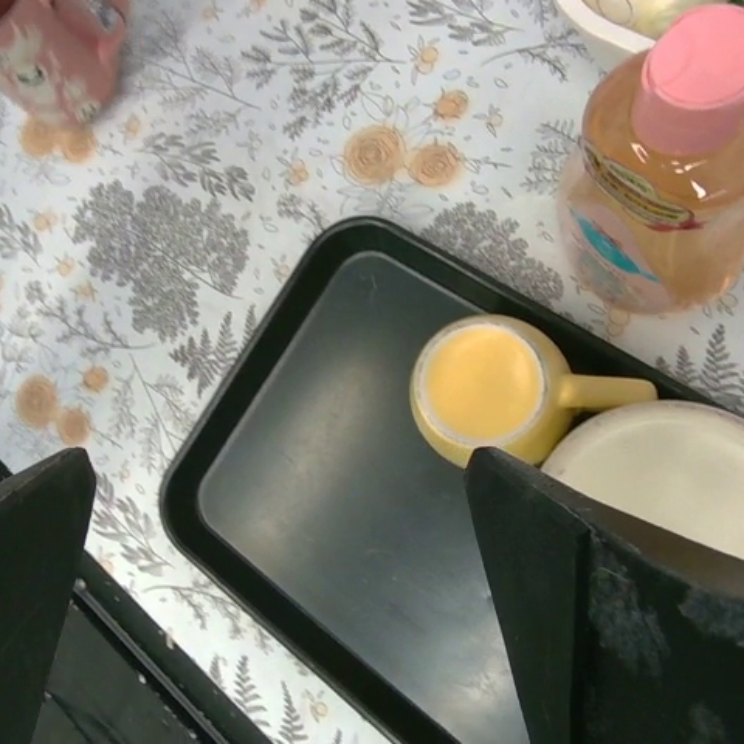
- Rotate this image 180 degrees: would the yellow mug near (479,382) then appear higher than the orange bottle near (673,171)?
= yes
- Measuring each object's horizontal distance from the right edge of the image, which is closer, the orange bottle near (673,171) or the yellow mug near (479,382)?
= the orange bottle
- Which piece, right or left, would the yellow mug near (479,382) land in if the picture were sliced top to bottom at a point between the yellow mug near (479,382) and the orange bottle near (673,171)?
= left
